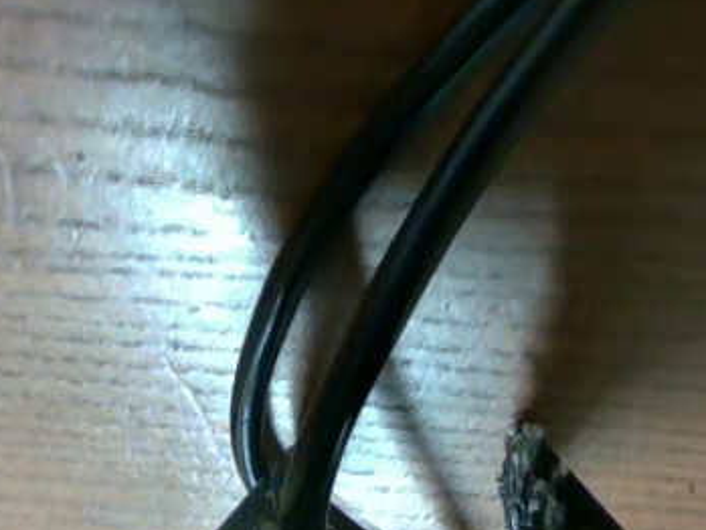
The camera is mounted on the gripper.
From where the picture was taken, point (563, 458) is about 0.094 m away.
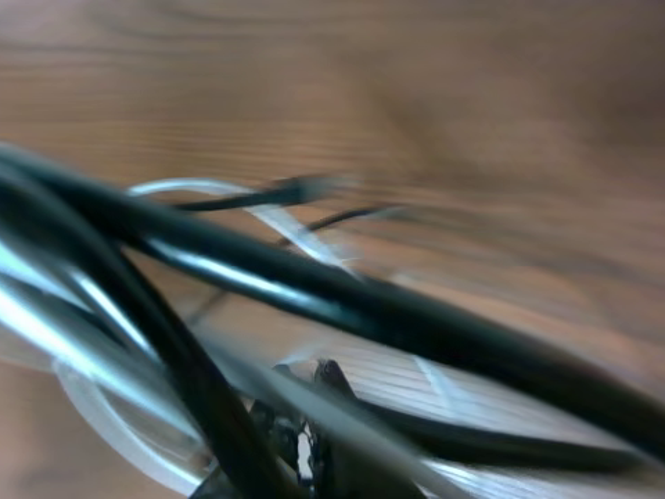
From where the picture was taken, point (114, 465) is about 0.362 m away.
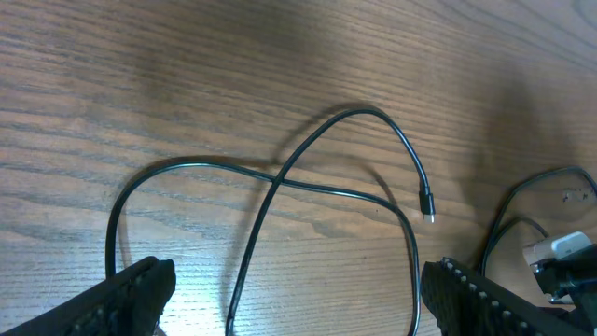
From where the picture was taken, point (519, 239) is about 0.318 m away.
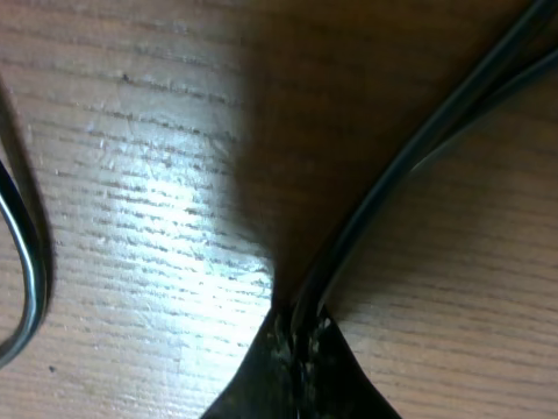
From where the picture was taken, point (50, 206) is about 0.084 m away.
